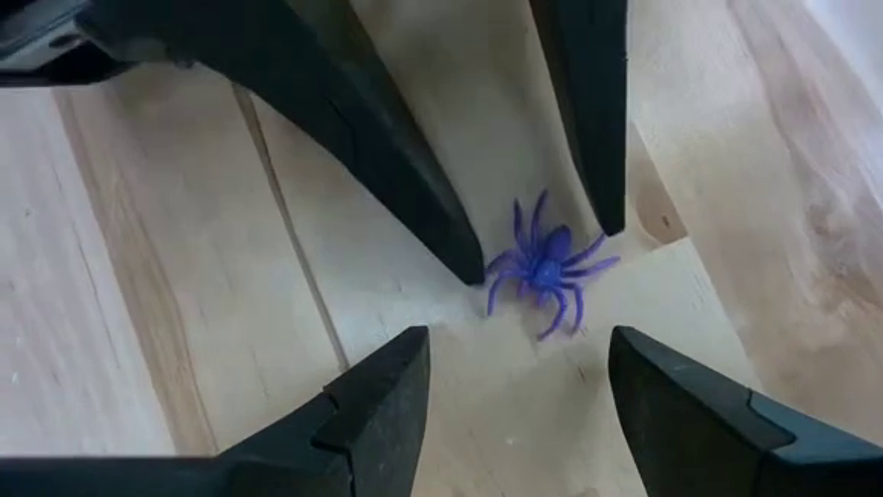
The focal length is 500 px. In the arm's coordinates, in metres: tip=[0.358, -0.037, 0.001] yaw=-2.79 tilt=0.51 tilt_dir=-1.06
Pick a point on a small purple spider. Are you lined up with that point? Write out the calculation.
Small purple spider: pixel (540, 259)
Going straight down, the gripper lands at: (530, 354)
Offset right in the picture ≈ 0.003 m
Offset up in the picture ≈ 0.021 m
Picture right, in the arm's axes = (cos(yaw), sin(yaw)) = (cos(-2.79), sin(-2.79)) = (-0.939, -0.344)
Picture up, in the arm's axes = (-sin(yaw), cos(yaw)) = (0.344, -0.939)
Move = offset right × picture right + offset up × picture up = 0.003 × (-0.939, -0.344) + 0.021 × (0.344, -0.939) = (0.004, -0.021) m
Target = tip + move = (0.358, -0.037) + (0.004, -0.021) = (0.362, -0.058) m
Distance to move = √(0.004² + (-0.021)²) = 0.021 m
Lined up (within 0.02 m)? 0.021 ≥ 0.02, so no
